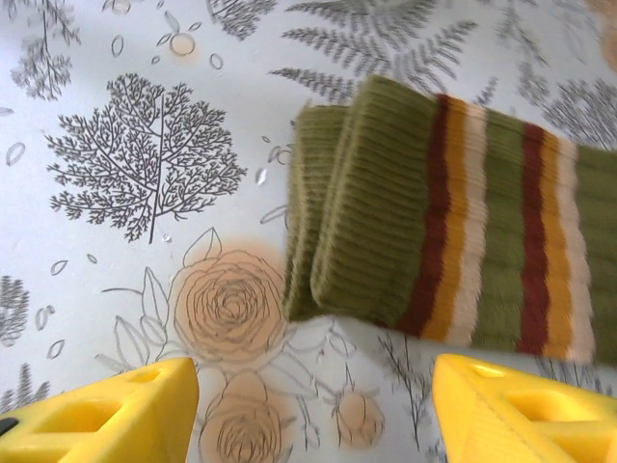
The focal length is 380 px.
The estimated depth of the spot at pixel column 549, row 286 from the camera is 14 centimeters.
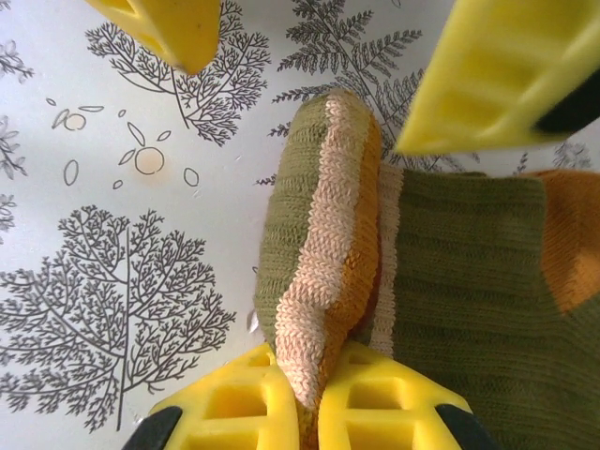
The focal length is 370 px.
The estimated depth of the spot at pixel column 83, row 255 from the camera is 10 centimeters.
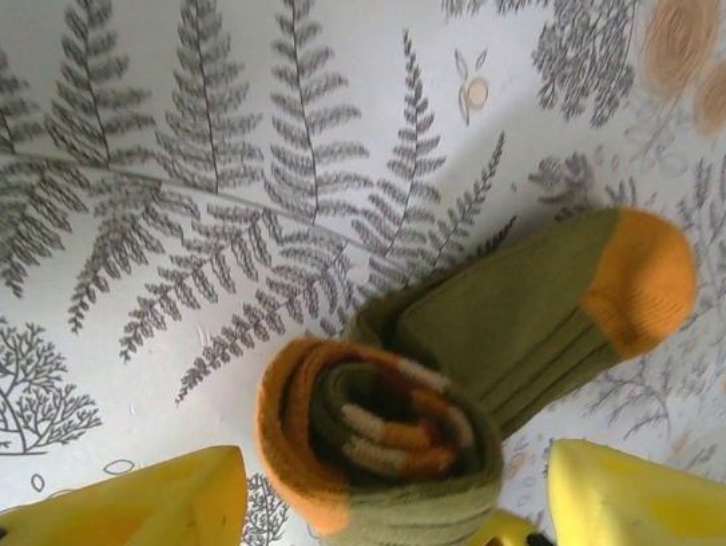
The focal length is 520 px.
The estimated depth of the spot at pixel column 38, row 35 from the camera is 9 centimeters.
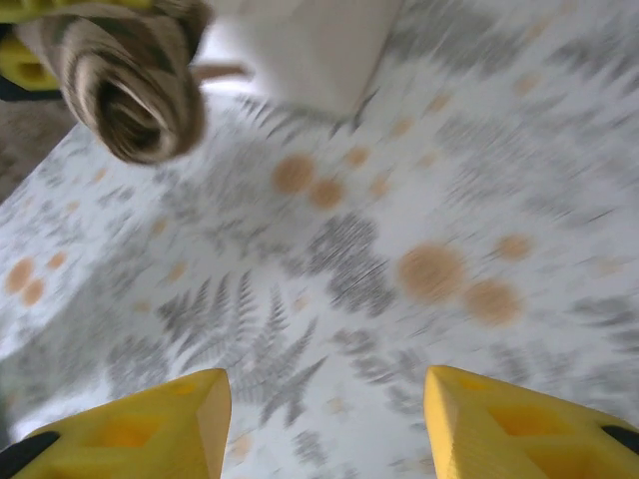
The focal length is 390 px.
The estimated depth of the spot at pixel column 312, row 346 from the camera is 27 centimeters.
